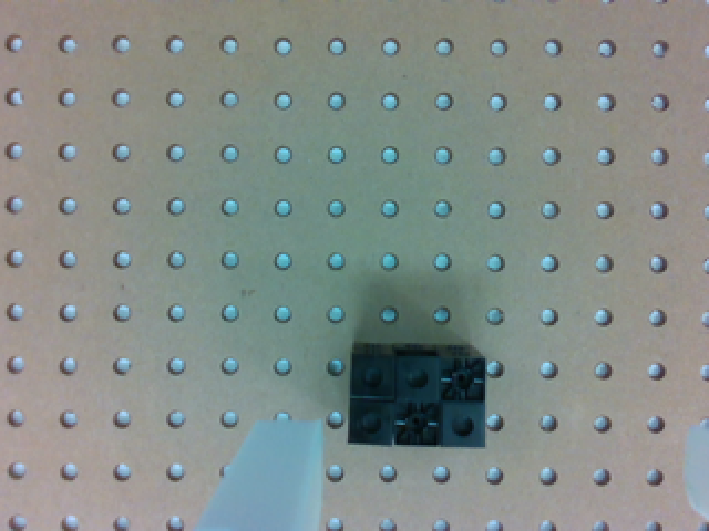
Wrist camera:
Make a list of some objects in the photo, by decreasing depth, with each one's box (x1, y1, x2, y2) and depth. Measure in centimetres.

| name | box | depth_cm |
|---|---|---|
| black plastic block | [348, 398, 394, 445] | 28.3 |
| black plastic block | [394, 403, 441, 445] | 28.3 |
| black plastic block | [350, 354, 394, 400] | 28.3 |
| black plastic block | [441, 400, 485, 447] | 28.2 |
| black plastic block | [441, 358, 485, 400] | 28.2 |
| black plastic block | [397, 356, 441, 403] | 28.2 |

